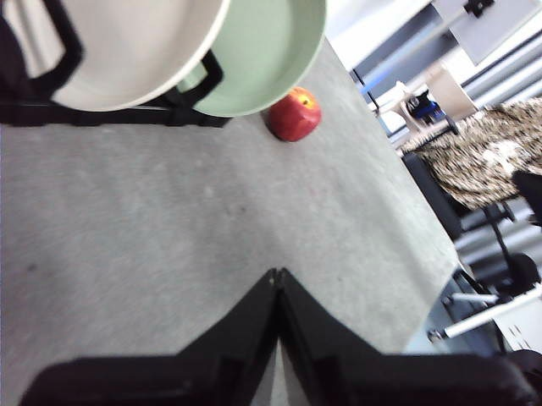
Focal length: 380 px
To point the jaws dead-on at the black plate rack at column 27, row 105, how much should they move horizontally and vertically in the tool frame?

Left: 0.183 m and up: 0.040 m

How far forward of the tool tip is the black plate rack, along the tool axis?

0.184 m

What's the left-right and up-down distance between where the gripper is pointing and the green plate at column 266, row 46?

Left: 0.013 m and up: 0.084 m

